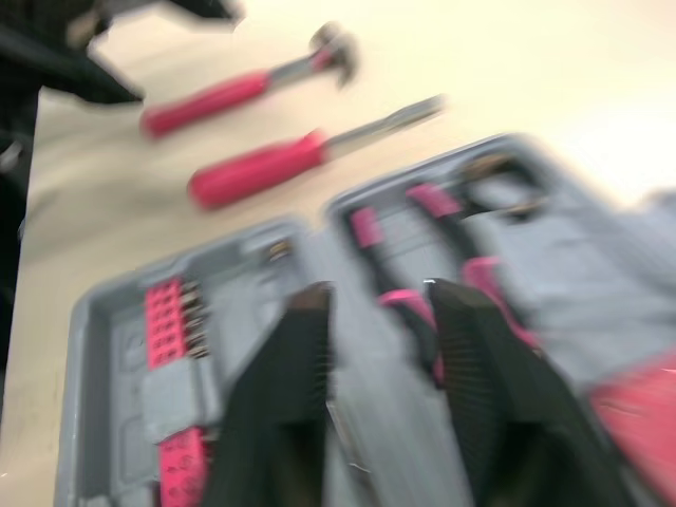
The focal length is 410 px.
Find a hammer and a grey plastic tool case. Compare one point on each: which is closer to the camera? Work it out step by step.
Hammer: pixel (332, 47), depth ≈ 34.2 cm
Grey plastic tool case: pixel (595, 285), depth ≈ 16.9 cm
Compare the depths: 16.9 < 34.2
Closer: grey plastic tool case
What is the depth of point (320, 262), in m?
0.19
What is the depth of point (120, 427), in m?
0.17
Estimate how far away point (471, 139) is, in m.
0.26
